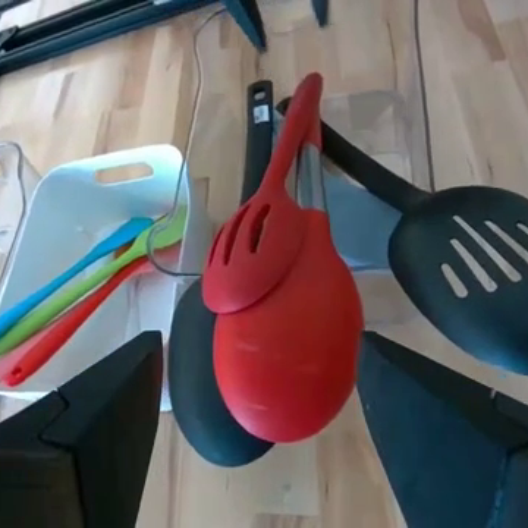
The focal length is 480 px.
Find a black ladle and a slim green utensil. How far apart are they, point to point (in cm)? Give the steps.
Black ladle: at (500, 276), depth ≈ 18.5 cm
Slim green utensil: at (169, 235), depth ≈ 38.8 cm
Difference in the image plane ≈ 15.3 cm
Depth difference = 38.8 − 18.5 = 20.3 cm
Straight-line distance = √(difference in the image plane² + depth difference²) = √(15.3² + 20.3²) = 25.4 cm
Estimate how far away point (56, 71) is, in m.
0.640
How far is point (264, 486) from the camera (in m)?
0.300
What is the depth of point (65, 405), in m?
0.070
